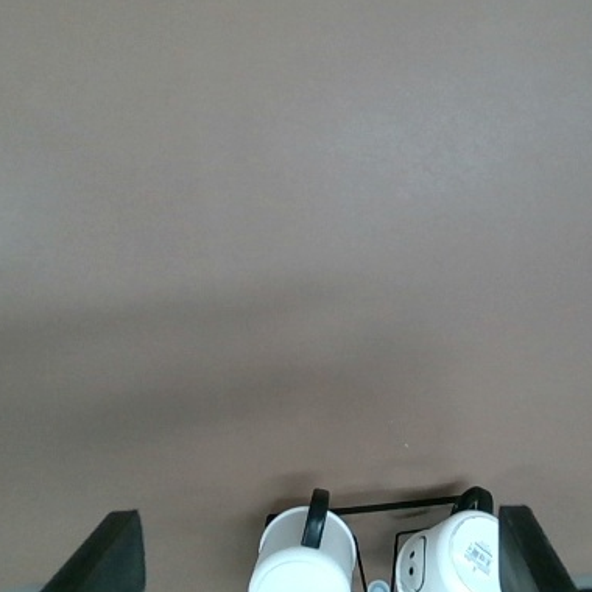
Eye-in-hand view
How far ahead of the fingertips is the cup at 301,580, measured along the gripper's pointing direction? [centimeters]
I'd say 31.0 cm.

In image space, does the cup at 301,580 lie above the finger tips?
No.

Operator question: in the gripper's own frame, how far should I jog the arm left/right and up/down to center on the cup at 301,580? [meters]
Shift 0.037 m to the left and 0.210 m down.

